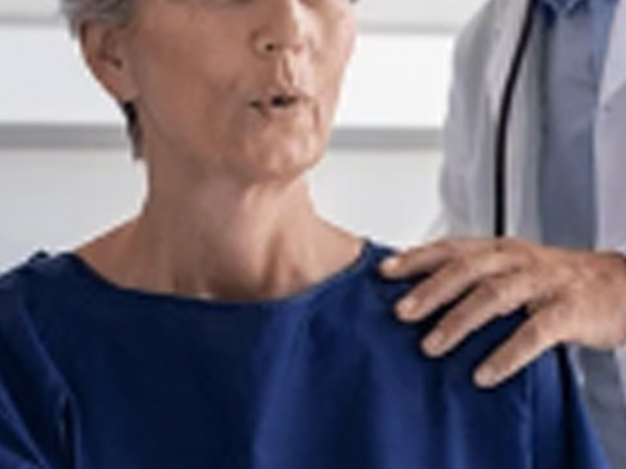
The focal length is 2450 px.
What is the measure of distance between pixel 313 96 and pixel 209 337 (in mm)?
172

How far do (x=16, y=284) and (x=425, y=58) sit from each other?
133 centimetres

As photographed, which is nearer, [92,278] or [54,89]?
[92,278]

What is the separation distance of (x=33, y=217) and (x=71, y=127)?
130mm

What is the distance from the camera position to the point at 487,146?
7.22ft

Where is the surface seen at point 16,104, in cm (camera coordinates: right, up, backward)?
(-33, 15, -273)

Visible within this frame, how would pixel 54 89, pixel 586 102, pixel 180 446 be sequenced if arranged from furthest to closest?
pixel 54 89
pixel 586 102
pixel 180 446

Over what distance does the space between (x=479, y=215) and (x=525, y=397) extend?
59cm

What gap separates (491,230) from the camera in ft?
7.12

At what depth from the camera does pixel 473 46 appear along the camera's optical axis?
7.64ft

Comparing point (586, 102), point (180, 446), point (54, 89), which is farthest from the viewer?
point (54, 89)

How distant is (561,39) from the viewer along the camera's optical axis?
2.19 metres

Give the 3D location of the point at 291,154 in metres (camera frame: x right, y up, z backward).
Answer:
(-0.01, 0.05, -1.61)

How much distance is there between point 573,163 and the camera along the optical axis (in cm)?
219

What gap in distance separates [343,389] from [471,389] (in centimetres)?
9

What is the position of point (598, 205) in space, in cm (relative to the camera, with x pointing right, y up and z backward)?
(24, 2, -207)

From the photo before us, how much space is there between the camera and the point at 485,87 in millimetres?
2252

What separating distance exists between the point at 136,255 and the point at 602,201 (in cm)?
54

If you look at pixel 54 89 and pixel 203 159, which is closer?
pixel 203 159

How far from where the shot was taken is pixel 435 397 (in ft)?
5.31

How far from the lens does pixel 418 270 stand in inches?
65.3

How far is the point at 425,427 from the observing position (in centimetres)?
160
